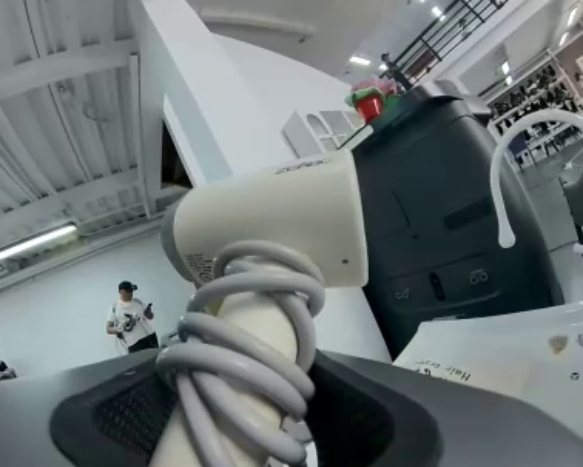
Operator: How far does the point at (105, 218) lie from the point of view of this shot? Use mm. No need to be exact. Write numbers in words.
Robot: two thousand nine hundred thirty-four millimetres
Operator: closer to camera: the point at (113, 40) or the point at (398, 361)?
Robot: the point at (398, 361)
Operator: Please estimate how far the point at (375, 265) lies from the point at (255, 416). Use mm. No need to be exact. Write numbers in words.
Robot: seven hundred sixty-six millimetres
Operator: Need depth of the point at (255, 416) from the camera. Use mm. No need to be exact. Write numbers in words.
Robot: fifty-nine millimetres
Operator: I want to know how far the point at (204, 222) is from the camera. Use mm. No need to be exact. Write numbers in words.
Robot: one hundred six millimetres
